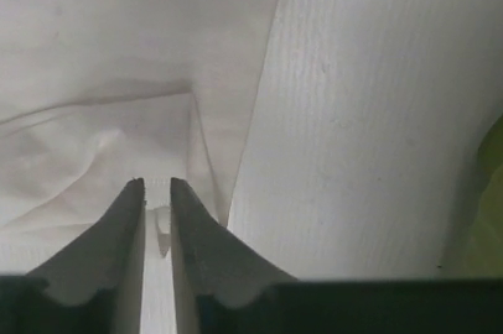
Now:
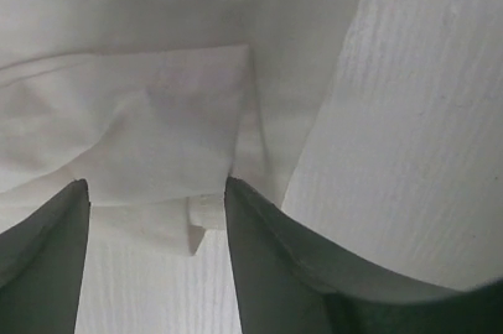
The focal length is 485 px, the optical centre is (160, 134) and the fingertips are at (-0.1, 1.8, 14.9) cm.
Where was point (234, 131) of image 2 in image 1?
[187, 157]
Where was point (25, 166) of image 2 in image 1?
[30, 195]
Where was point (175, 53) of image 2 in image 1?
[139, 102]
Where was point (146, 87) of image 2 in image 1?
[120, 128]
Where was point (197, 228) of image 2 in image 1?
[165, 235]
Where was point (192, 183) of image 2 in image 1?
[158, 197]
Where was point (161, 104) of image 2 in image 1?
[132, 140]
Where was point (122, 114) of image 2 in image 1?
[103, 149]
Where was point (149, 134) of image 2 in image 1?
[124, 163]
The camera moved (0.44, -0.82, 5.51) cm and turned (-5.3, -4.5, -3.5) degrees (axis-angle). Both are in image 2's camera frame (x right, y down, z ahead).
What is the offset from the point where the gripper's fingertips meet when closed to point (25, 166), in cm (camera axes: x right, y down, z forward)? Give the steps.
Same point in image 1: (30, 195)
Lens distortion: small
With the camera's turn undone = (30, 195) rotated by (5.3, 4.5, 3.5) degrees = (69, 142)
Shift in x = 69 − 25 = 44 px
Pixels from centre = 69 − 160 = -91 px
Depth = (focal length × move right − pixels from centre × move ahead) / shift = (485 × 0.44 − (-91) × 5.51) / 44 = (213.4 − (-501.41)) / 44 = 714.81 / 44 = 16.2 cm
Right of the camera = (x − centre x) × depth / focal length = (25 − 160) × 16.2 / 485 = -4.5 cm
Down from the camera = (y − centre y) × depth / focal length = (166 − 134) × 16.2 / 485 = 1.1 cm
From the fingertips = (right, down, depth) − fingertips = (-4.5, 1.1, 16.2) − (-0.1, 1.8, 14.9) = (-4.4, -0.7, 1.3) cm
Is that point where the fingertips would close? maybe
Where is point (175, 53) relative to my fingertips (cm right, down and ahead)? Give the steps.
Same point in image 1: (139, 102)
Lens distortion: small
With the camera's turn undone = (139, 102) rotated by (5.3, 4.5, 3.5) degrees = (180, 56)
Shift in x = 180 − 175 = 5 px, too small to triangulate
Depth by eye ≈ 15.5 cm
Right of the camera = (x − centre x) × depth / focal length = (175 − 160) × 15.5 / 485 = 0.5 cm
Down from the camera = (y − centre y) × depth / focal length = (53 − 134) × 15.5 / 485 = -2.6 cm
From the fingertips = (right, down, depth) − fingertips = (0.5, -2.6, 15.5) − (-0.1, 1.8, 14.9) = (0.6, -4.4, 0.6) cm
Is that point where the fingertips would close? no
